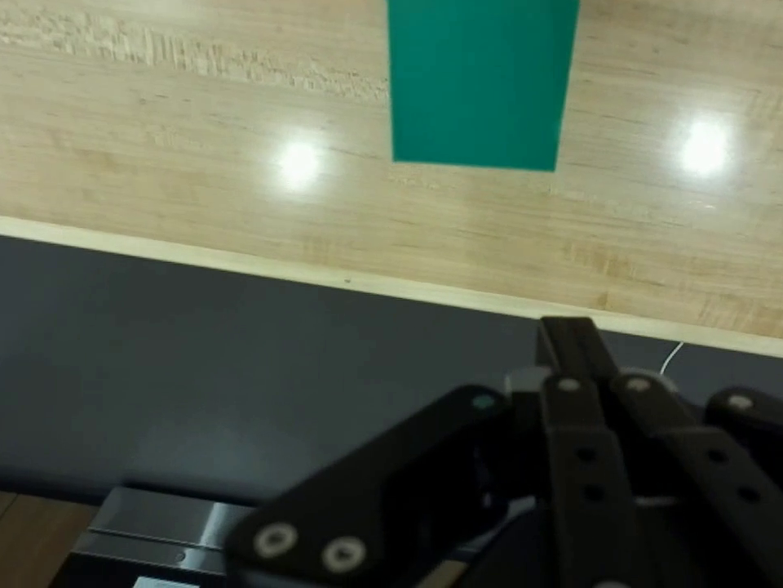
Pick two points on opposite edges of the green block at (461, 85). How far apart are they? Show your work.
Real size ≈ 4.3 cm
Edges: (390, 85), (567, 85)
Apparent size = 567 - 390 = 177 px
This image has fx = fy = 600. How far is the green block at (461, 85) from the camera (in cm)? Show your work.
Distance from the camera = focal length × real size / apparent size = 600 × 4.3 / 177 = 14.6 cm
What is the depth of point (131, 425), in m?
2.076
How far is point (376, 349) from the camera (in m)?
1.748
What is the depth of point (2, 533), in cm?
220.7
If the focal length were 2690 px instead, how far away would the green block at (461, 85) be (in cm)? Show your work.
Distance from the camera = focal length × real size / apparent size = 2690 × 4.3 / 177 = 65.4 cm
